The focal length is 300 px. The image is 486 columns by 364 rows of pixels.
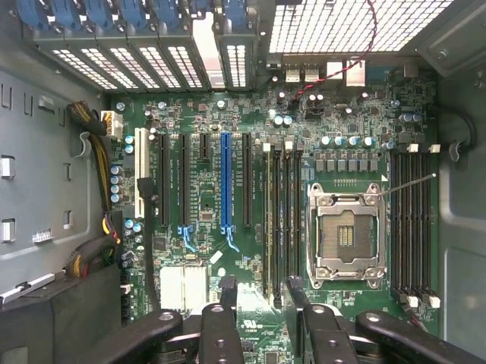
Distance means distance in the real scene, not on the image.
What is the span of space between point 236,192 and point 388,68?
187 mm

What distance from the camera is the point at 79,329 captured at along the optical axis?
0.678ft

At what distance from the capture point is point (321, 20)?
8.12 inches

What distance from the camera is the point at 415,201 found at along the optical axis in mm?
286

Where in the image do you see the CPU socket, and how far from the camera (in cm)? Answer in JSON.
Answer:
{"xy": [346, 235], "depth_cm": 28.9}

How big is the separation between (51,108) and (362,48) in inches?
9.91

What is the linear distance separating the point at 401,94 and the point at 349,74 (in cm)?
6.9

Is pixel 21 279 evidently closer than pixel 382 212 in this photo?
Yes

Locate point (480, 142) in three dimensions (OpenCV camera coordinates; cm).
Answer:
(19.8, -3.6, 24.5)

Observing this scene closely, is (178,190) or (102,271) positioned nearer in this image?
(102,271)

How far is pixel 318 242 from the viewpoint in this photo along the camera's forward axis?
28.7 centimetres

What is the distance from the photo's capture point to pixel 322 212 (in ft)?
0.939

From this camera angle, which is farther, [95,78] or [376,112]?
[376,112]

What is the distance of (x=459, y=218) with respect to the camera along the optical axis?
268mm

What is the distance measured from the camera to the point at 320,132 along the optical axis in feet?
0.961

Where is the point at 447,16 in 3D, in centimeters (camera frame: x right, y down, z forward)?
(13.9, -11.5, 20.1)

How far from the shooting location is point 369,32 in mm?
225

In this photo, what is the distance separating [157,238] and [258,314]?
12.4 centimetres
